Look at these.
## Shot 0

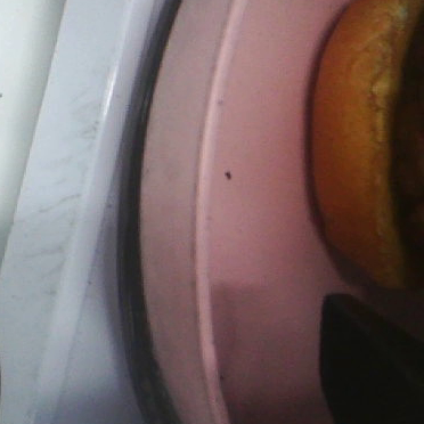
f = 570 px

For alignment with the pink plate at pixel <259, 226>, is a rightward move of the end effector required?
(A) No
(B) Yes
(B) Yes
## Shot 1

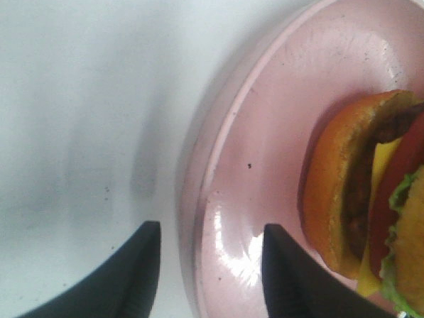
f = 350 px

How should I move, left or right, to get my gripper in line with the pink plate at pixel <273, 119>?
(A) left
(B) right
(B) right
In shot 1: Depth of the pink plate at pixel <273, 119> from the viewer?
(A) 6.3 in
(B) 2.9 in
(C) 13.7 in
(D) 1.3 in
(A) 6.3 in
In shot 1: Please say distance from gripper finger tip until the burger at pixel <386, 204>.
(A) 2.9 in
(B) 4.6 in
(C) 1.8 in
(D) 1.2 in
(A) 2.9 in
